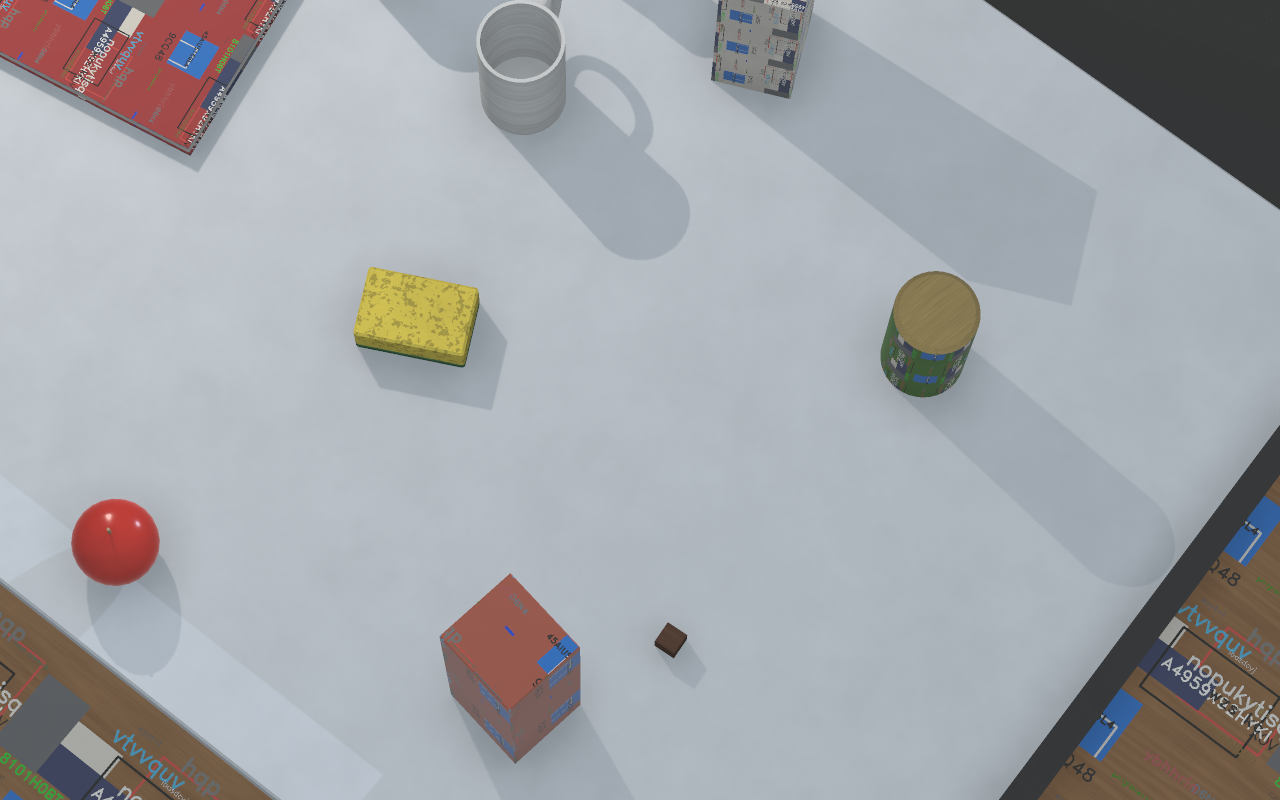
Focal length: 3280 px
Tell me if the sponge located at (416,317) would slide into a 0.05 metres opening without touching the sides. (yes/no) no
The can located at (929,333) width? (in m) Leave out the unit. 0.06
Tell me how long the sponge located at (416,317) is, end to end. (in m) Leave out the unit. 0.09
